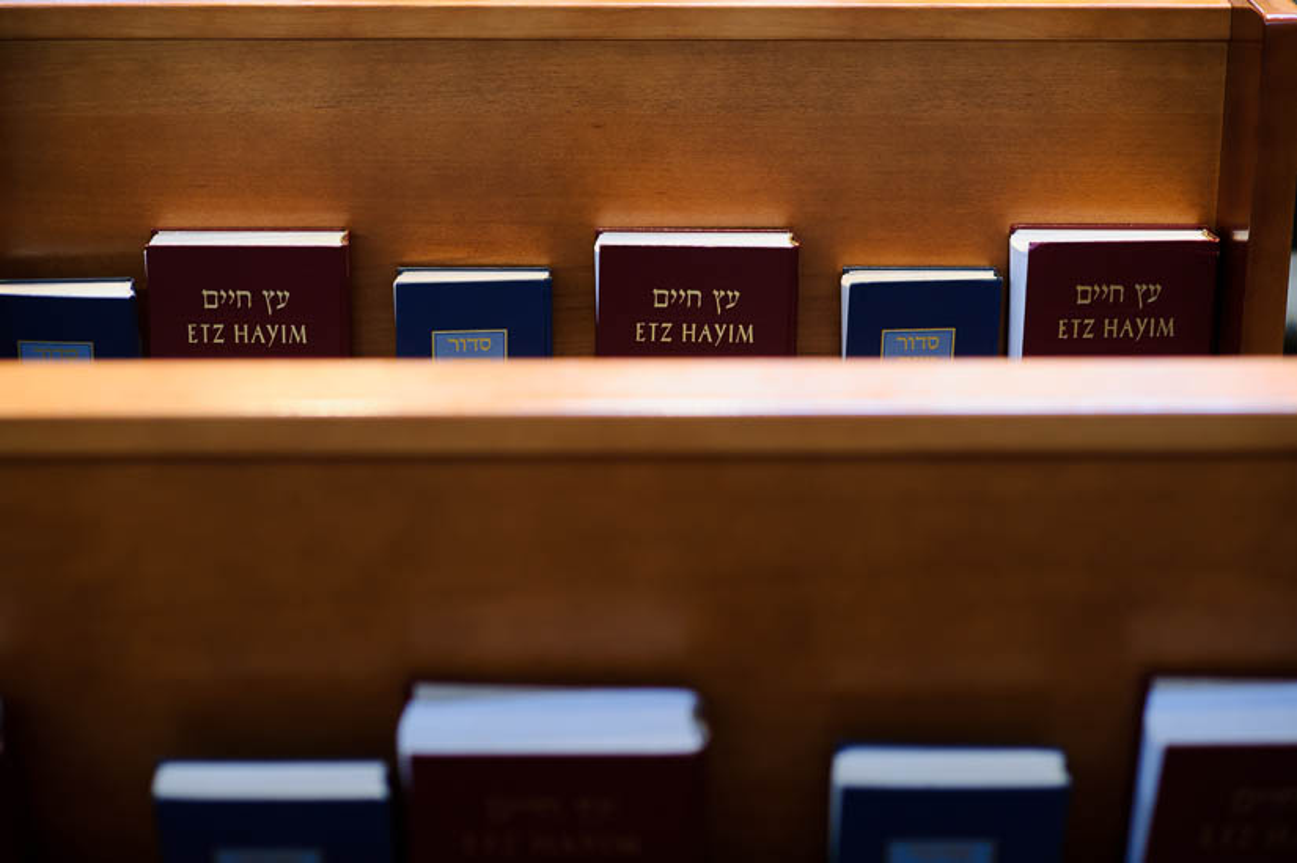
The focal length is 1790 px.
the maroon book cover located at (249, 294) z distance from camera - 1.5 metres.
